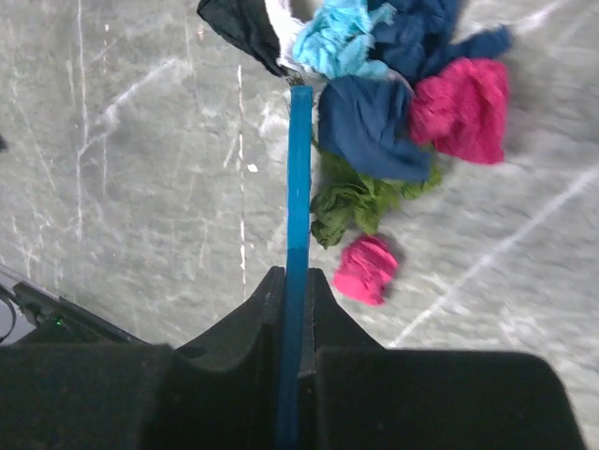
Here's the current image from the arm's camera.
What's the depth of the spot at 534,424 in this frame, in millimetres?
It's 31 millimetres away.

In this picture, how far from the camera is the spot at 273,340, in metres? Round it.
0.08 metres, roughly.

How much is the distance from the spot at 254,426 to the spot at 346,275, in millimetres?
Estimated: 178 millimetres.

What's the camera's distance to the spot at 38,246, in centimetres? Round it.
I'd estimate 46 centimetres.

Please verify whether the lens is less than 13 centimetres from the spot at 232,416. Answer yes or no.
Yes.

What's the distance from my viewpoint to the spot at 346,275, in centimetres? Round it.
24 centimetres.

